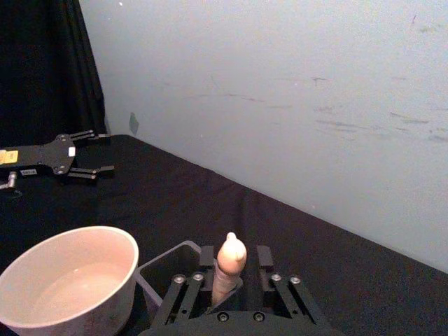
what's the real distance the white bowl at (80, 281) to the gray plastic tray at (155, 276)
approx. 6.9 inches
